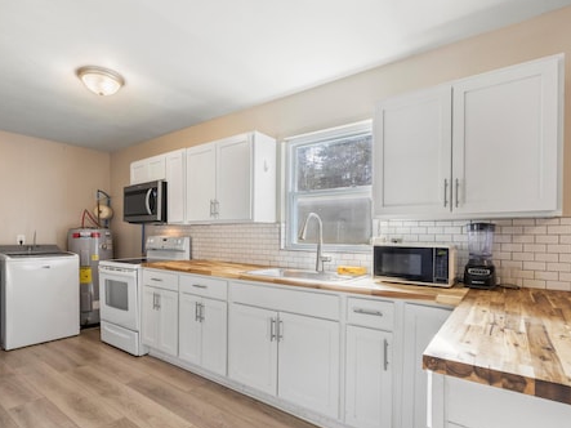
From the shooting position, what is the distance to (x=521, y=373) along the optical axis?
0.70m

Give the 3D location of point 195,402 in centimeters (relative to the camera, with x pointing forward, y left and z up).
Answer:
(214, 65, -136)

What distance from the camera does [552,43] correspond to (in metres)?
1.94

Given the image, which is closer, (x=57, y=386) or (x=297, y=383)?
(x=297, y=383)

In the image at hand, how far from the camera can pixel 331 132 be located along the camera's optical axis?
274cm

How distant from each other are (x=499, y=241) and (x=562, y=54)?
3.26ft

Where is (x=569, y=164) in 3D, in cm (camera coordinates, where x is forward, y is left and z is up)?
(185, -157, 26)

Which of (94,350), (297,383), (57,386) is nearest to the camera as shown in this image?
(297,383)

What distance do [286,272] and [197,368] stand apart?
1.11 meters

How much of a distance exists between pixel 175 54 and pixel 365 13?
1315 millimetres

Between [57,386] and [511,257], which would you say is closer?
[511,257]

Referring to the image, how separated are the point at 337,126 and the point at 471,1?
3.65 ft

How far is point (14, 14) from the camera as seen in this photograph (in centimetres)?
187

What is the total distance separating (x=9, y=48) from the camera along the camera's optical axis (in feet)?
7.20

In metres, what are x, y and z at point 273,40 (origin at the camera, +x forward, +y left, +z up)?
(2.18, 0.09, 1.13)

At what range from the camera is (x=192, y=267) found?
2730 mm

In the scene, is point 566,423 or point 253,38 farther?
point 253,38

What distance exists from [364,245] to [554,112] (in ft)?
4.46

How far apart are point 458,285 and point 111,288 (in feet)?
10.8

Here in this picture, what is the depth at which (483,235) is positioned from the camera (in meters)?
1.96

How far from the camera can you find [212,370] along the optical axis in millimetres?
2415

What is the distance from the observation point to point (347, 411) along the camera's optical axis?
5.84 feet

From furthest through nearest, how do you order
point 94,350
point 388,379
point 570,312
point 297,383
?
point 94,350 > point 297,383 > point 388,379 > point 570,312
